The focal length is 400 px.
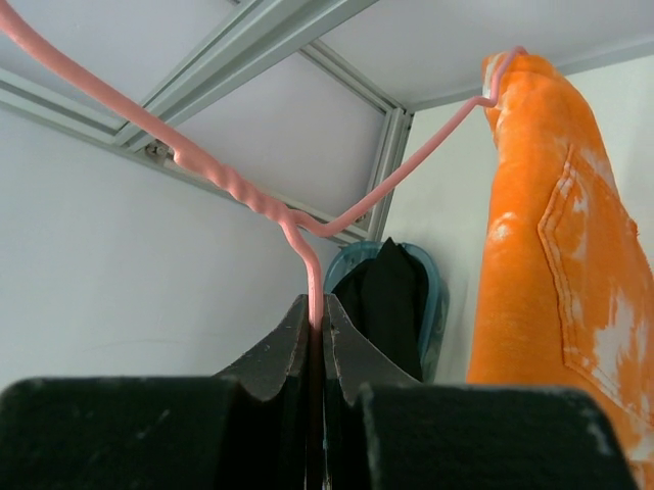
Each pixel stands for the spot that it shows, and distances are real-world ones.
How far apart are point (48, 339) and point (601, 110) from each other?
0.813 meters

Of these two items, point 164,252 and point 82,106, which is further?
point 164,252

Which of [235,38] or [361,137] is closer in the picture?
[235,38]

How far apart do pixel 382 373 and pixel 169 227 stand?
582 mm

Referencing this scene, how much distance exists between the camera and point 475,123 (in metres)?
0.711

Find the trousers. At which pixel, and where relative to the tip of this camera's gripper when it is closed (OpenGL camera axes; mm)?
(552, 255), offset (117, 16, -50)

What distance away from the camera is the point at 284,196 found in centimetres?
71.0

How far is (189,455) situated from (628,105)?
26.70 inches

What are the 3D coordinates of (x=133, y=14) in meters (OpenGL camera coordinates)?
(-0.276, 0.334, -0.564)

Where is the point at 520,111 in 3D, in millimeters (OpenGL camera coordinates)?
(122, 86, -250)

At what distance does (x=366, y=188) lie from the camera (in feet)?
2.849

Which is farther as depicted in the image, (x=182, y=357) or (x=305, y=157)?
(x=305, y=157)

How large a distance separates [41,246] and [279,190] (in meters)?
0.376

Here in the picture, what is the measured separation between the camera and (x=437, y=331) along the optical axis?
62.4 centimetres

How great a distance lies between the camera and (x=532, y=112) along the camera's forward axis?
245 mm

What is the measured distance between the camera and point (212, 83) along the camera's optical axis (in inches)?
12.60

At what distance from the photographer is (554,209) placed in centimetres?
21.2

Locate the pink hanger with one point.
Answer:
(235, 189)

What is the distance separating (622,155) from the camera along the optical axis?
1.687 feet
